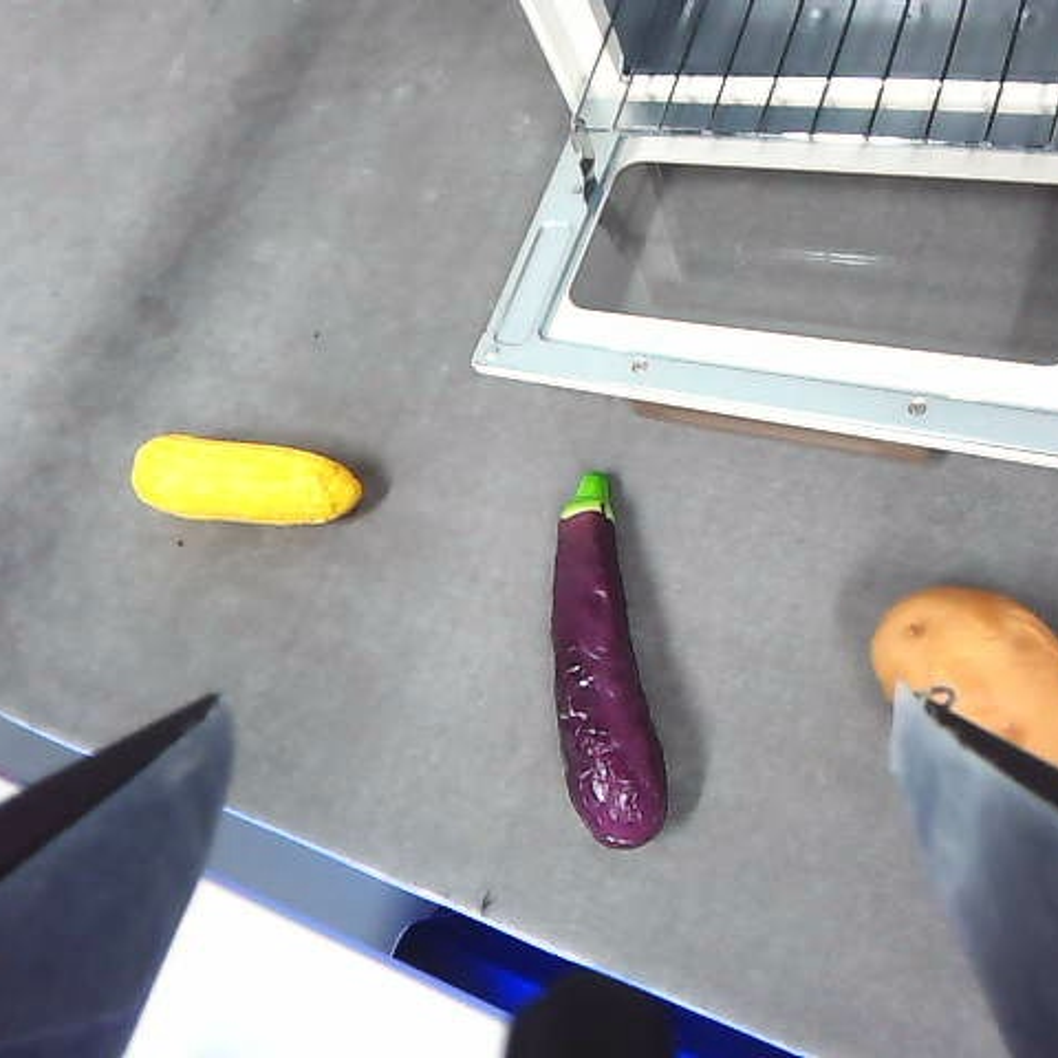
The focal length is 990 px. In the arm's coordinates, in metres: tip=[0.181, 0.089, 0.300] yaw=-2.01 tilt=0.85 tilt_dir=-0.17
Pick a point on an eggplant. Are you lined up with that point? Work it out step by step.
Eggplant: at (602, 664)
Where the gripper would land if lowered vertically: (784, 901)
Offset right in the picture ≈ -0.062 m
Offset up in the picture ≈ 0.088 m
Picture right, in the arm's axes = (cos(yaw), sin(yaw)) = (cos(-2.01), sin(-2.01)) = (-0.425, -0.905)
Picture up, in the arm's axes = (-sin(yaw), cos(yaw)) = (0.905, -0.425)
Move = offset right * picture right + offset up * picture up = -0.062 * (-0.425, -0.905) + 0.088 * (0.905, -0.425) = (0.106, 0.019) m
Goal = tip + move = (0.181, 0.089) + (0.106, 0.019) = (0.287, 0.108) m
Length of the move = sqrt(0.106^2 + 0.019^2) = 0.108 m
Lined up (within 0.02 m)? 0.108 >= 0.02, so no
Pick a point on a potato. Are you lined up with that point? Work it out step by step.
Potato: at (992, 682)
Where the gripper would land if lowered vertically: (784, 901)
Offset right in the picture ≈ 0.081 m
Offset up in the picture ≈ 0.065 m
Picture right, in the arm's axes = (cos(yaw), sin(yaw)) = (cos(-2.01), sin(-2.01)) = (-0.425, -0.905)
Picture up, in the arm's axes = (-sin(yaw), cos(yaw)) = (0.905, -0.425)
Move = offset right * picture right + offset up * picture up = 0.081 * (-0.425, -0.905) + 0.065 * (0.905, -0.425) = (0.024, -0.101) m
Goal = tip + move = (0.181, 0.089) + (0.024, -0.101) = (0.205, -0.012) m
Length of the move = sqrt(0.024^2 + (-0.101)^2) = 0.104 m
Lined up (within 0.02 m)? 0.104 >= 0.02, so no
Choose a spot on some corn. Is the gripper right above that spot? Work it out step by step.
Corn: at (245, 477)
Where the gripper would land if lowered vertically: (784, 901)
Offset right in the picture ≈ -0.244 m
Offset up in the picture ≈ 0.197 m
Picture right, in the arm's axes = (cos(yaw), sin(yaw)) = (cos(-2.01), sin(-2.01)) = (-0.425, -0.905)
Picture up, in the arm's axes = (-sin(yaw), cos(yaw)) = (0.905, -0.425)
Move = offset right * picture right + offset up * picture up = -0.244 * (-0.425, -0.905) + 0.197 * (0.905, -0.425) = (0.282, 0.137) m
Goal = tip + move = (0.181, 0.089) + (0.282, 0.137) = (0.463, 0.226) m
Length of the move = sqrt(0.282^2 + 0.137^2) = 0.314 m
Lined up (within 0.02 m)? 0.314 >= 0.02, so no
